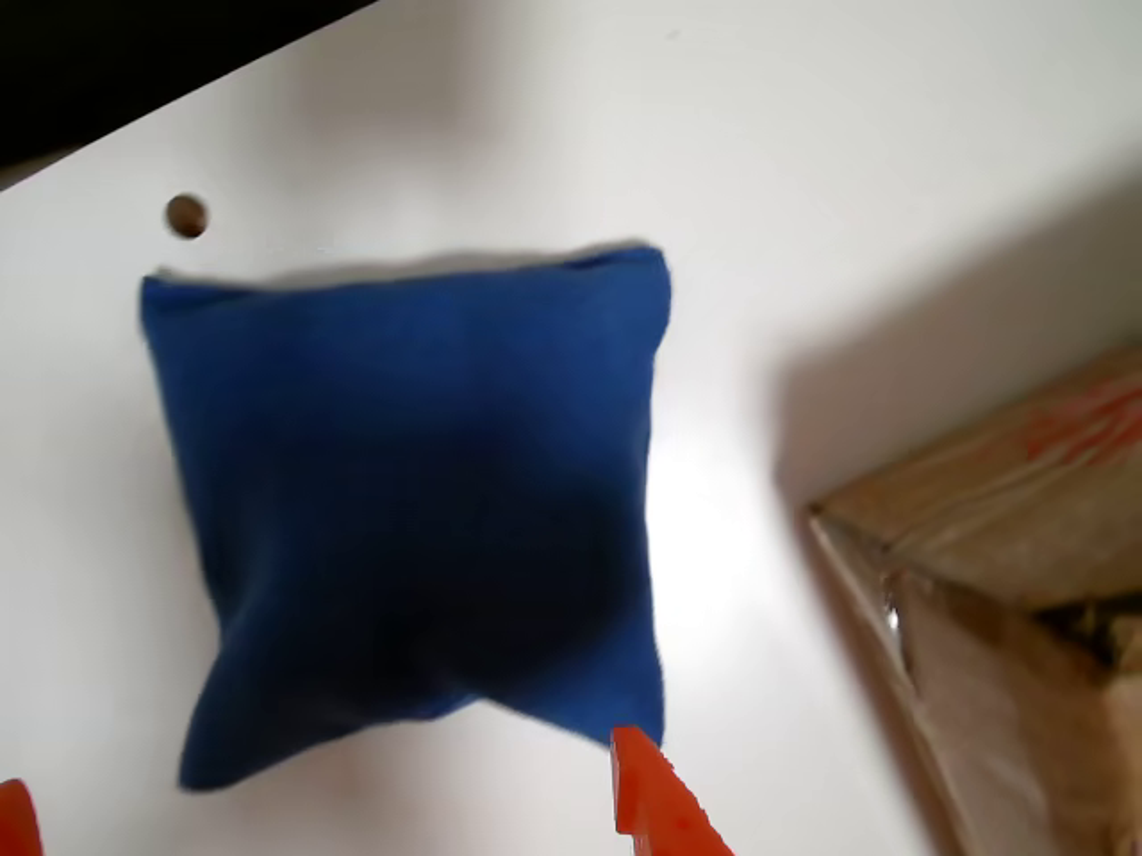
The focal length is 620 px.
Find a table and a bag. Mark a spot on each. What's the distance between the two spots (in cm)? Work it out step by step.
Table: at (184, 218), depth ≈ 11.3 cm
Bag: at (411, 498), depth ≈ 11.2 cm
Gap in the image plane ≈ 6.6 cm
Depth gap = 11.3 − 11.2 = 0.1 cm
Distance = √(gap in the image plane² + depth gap²) = √(6.6² + 0.1²) = 6.6 cm
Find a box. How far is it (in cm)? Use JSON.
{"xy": [1001, 518], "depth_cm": 8.6}
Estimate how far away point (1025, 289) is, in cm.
12.0
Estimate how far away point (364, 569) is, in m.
0.112
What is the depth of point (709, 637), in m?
0.131
